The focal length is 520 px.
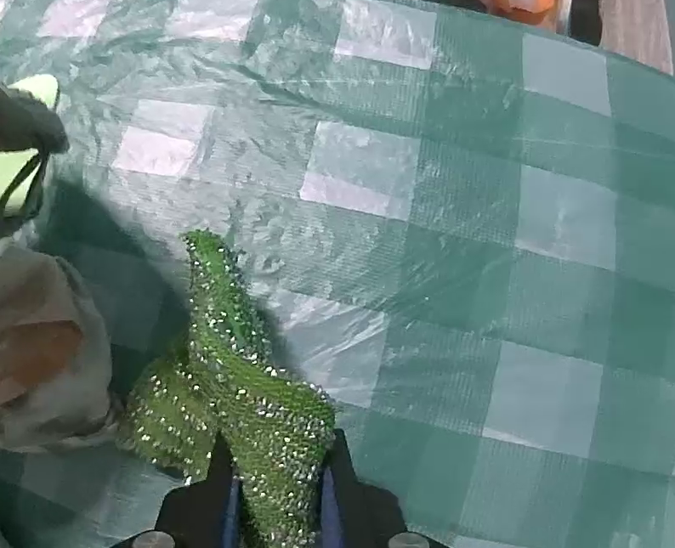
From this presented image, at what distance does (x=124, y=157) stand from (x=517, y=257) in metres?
0.14

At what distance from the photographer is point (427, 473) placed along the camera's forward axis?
0.14 meters

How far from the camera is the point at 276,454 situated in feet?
0.33

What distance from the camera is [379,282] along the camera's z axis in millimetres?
159

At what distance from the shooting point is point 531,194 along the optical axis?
0.17 metres

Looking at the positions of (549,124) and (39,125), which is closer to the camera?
(39,125)

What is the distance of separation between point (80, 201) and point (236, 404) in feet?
0.36

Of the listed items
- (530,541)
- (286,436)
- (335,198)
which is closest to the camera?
(286,436)

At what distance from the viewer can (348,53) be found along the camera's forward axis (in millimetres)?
182

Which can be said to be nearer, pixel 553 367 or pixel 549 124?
pixel 553 367

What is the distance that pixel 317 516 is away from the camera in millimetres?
101

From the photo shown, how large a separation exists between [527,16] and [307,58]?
0.59 metres

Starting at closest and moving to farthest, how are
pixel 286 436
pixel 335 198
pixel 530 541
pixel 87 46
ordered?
1. pixel 286 436
2. pixel 530 541
3. pixel 335 198
4. pixel 87 46

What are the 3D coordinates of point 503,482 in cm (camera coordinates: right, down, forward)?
(5.0, 6.0, 14.1)

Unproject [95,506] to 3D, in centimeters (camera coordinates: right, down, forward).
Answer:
(-7.6, 7.4, 14.2)

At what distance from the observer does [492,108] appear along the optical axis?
17.4 centimetres

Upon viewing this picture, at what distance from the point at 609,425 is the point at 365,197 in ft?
0.35

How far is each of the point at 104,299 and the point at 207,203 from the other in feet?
0.15

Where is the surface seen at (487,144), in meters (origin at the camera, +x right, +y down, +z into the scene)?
(0.051, -0.044, 0.170)

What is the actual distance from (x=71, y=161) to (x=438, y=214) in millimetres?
133

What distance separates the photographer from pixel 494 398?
148 mm

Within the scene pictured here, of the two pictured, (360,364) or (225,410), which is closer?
(225,410)

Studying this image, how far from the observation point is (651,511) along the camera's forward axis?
0.441ft
